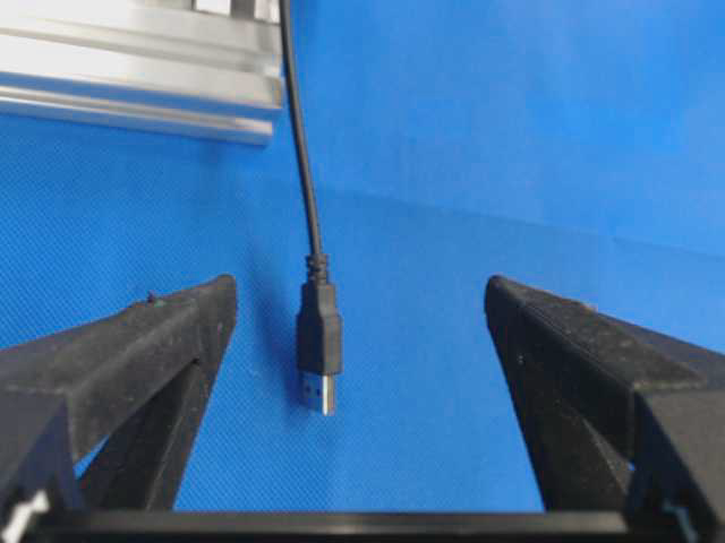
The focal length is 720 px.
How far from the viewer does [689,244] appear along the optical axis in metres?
0.283

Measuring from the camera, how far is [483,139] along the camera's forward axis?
269 mm

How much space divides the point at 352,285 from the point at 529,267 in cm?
6.7

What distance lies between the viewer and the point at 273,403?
222mm

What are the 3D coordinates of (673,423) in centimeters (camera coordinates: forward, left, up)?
(7.7, -3.5, -1.7)

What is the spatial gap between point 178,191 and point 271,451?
87 millimetres

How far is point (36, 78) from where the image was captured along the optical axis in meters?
0.205

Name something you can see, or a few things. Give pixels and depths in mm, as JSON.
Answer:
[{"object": "blue table", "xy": [476, 136], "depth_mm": 269}]

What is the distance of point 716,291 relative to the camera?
28.0 cm

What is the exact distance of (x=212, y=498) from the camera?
210 millimetres

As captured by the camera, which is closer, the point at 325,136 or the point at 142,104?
the point at 142,104

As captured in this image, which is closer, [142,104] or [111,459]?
[111,459]

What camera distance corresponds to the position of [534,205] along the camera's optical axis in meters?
0.267

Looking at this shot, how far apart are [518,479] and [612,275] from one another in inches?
3.36

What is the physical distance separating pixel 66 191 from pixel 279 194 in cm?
6.6

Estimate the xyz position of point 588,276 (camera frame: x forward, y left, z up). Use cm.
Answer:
(26.5, -8.8, -0.4)

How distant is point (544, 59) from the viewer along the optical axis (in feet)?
0.944

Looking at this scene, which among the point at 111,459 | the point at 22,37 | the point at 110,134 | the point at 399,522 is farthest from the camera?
the point at 110,134
